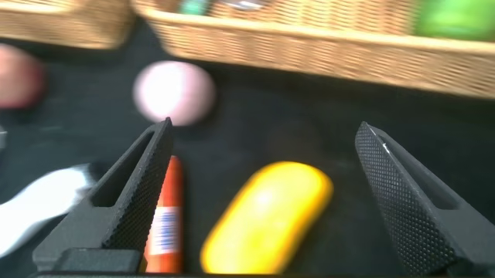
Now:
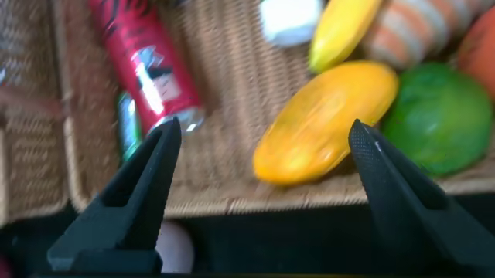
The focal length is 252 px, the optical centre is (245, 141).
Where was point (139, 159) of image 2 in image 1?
on the gripper
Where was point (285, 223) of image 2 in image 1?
[299, 100]
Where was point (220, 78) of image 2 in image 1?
out of view
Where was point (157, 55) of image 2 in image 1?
out of view
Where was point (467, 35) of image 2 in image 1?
out of view
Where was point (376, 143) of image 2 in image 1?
on the gripper
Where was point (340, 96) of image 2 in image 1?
out of view
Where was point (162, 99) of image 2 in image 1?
out of view
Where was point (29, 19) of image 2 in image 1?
out of view
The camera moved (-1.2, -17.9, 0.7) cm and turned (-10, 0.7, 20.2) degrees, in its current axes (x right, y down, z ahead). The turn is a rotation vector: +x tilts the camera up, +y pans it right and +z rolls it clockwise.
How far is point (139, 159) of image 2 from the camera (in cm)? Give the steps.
In image 1: it moves with the camera, so can't triangulate
Estimated depth ~ 10.8 cm
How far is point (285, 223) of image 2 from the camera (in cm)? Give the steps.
In image 1: (299, 100)
Lens distortion: small
Corrected for the turn = (299, 100) rotated by (10, -0.7, -20.2) degrees = (272, 37)
Shift in y = 37 - 223 = -186 px
Pixels from centre = 37 - 141 = -104 px
Depth = (focal length * move down - pixels from centre * move ahead) / shift = (252 * (-17.9) - (-104) * 0.7) / (-186) = (-4510.8 - (-72.8)) / (-186) = -4438 / (-186) = 23.9 cm
